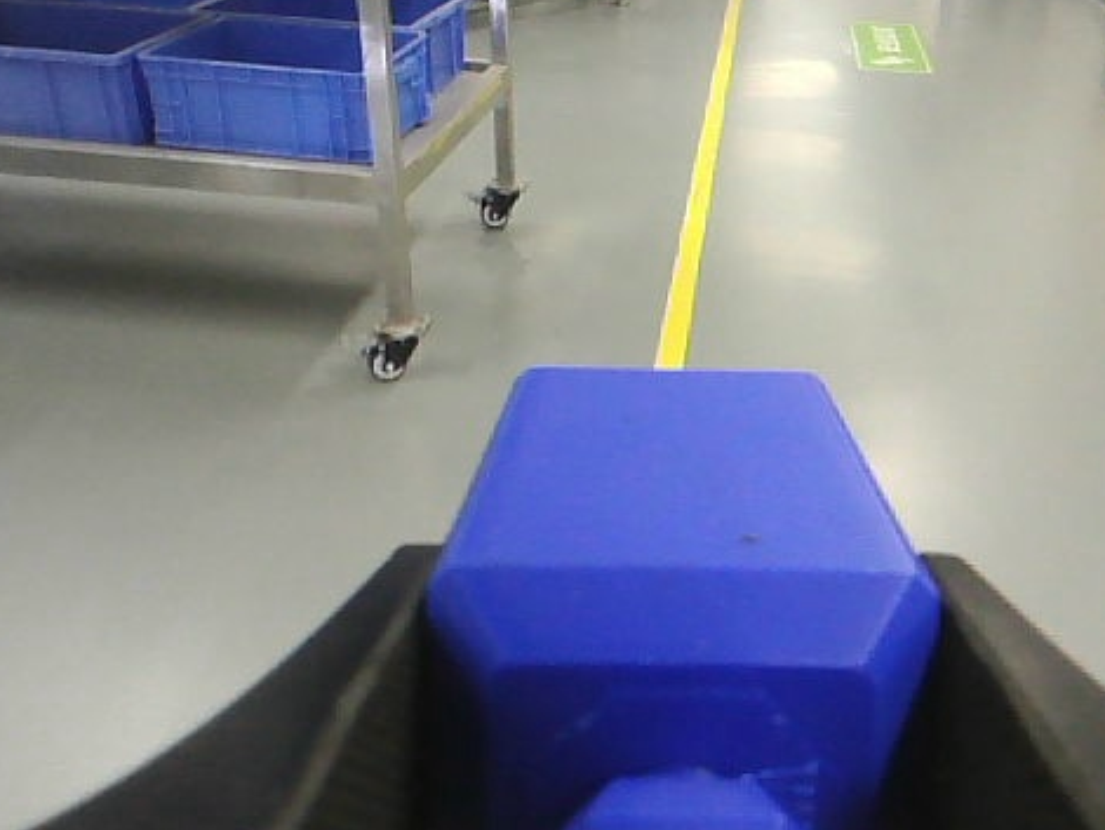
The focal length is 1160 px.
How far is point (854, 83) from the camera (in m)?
3.893
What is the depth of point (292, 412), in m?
1.987
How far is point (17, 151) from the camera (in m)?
1.960
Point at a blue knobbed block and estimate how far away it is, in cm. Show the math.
Position in the image: (682, 593)
Edge pixels: (440, 658), (927, 658)
Size in pixels = 927 - 440 = 487 px
Physical size: about 4.2 cm
Depth = focal length * physical size / size in pixels = 1160 * 4.2 / 487 = 10.0 cm
